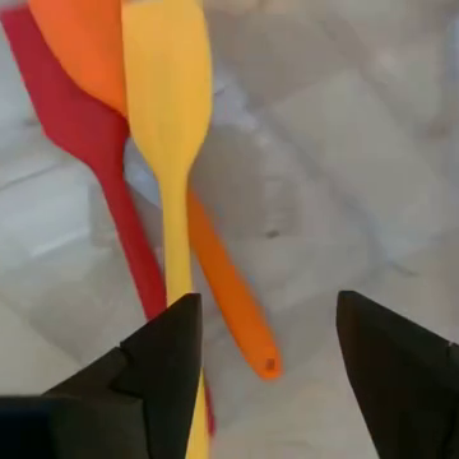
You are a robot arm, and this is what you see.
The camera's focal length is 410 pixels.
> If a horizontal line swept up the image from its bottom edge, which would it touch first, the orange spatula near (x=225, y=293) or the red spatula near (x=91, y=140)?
The orange spatula
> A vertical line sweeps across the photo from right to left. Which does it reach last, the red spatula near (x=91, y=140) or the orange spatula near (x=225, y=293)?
The red spatula
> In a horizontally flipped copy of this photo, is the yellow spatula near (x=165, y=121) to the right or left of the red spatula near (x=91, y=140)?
Left
